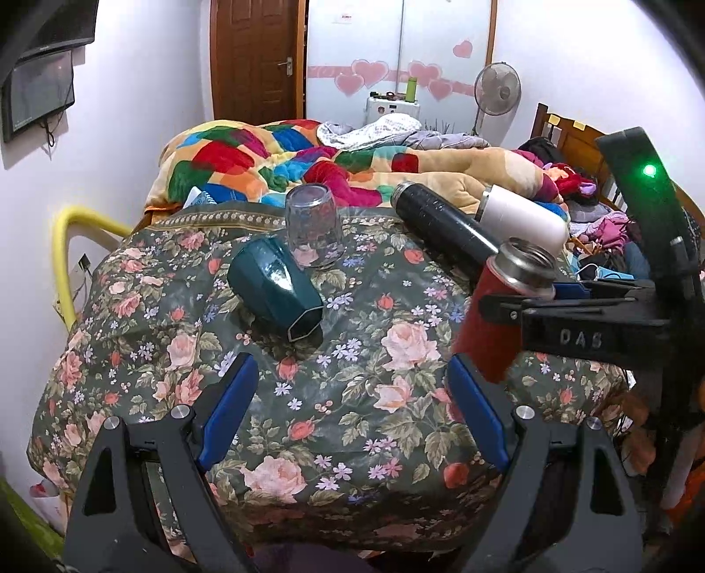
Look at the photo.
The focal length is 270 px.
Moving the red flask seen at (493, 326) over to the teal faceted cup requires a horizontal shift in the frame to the left.
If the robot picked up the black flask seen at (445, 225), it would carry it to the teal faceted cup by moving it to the left in the frame.
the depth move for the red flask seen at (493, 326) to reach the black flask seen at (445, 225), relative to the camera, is farther
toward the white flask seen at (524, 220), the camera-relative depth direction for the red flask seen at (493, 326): farther
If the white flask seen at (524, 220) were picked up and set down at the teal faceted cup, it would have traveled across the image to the left.
